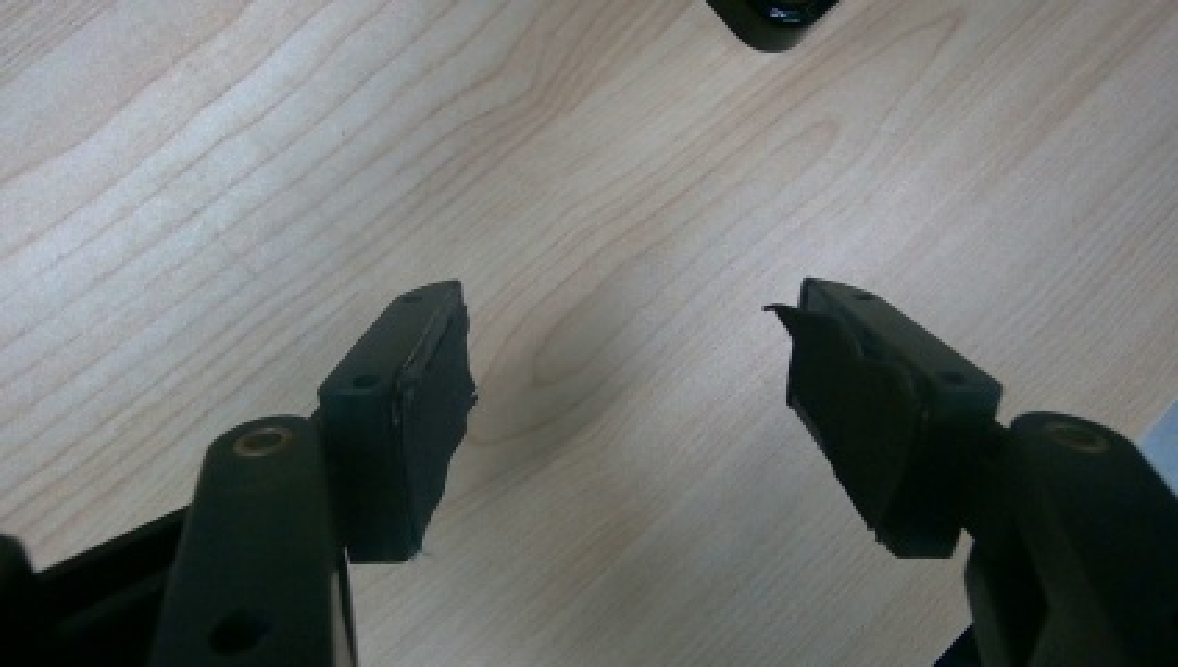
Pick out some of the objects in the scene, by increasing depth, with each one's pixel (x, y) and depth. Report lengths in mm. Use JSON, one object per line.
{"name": "black plastic object", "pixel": [259, 576], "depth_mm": 62}
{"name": "black plastic object", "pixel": [393, 415], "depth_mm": 86}
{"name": "black plastic object", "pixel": [893, 409], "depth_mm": 90}

